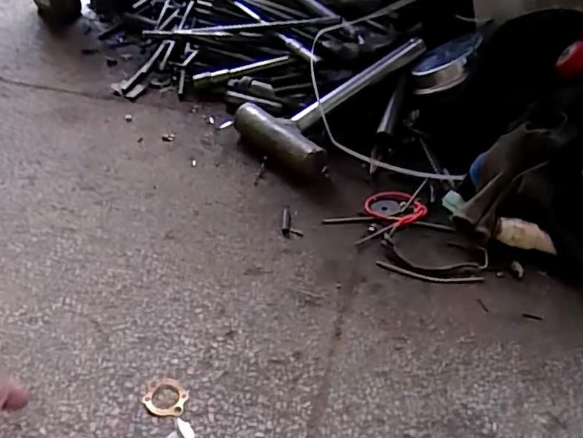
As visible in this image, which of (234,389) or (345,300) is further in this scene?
(345,300)

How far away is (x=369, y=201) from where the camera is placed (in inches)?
26.01

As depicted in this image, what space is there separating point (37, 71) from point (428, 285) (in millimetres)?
692

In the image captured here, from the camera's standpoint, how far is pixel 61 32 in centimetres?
98.9

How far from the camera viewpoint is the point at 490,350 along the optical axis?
0.51 meters

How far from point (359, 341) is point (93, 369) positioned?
245 mm

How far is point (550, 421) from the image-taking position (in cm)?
46.1

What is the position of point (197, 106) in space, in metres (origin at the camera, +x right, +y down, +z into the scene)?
(-0.140, -0.168, 0.811)

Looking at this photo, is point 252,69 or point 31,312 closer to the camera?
point 31,312

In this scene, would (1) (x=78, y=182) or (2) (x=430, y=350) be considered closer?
(2) (x=430, y=350)

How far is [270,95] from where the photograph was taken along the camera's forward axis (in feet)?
2.62

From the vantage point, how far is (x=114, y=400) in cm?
45.9

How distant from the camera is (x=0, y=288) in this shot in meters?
0.55

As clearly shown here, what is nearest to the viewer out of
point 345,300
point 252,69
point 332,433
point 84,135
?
point 332,433

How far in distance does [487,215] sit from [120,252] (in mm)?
406

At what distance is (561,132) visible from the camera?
0.61 meters

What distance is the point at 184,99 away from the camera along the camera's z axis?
0.82 m

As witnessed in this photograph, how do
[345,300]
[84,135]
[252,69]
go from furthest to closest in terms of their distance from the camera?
[252,69]
[84,135]
[345,300]

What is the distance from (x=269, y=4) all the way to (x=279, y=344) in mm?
634

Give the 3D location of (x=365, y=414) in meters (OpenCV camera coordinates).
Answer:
(0.064, 0.168, 0.458)

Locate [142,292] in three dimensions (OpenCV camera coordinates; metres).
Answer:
(-0.152, 0.075, 0.550)

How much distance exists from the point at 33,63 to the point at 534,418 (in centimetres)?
86.7

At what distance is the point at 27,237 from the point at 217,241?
0.687ft
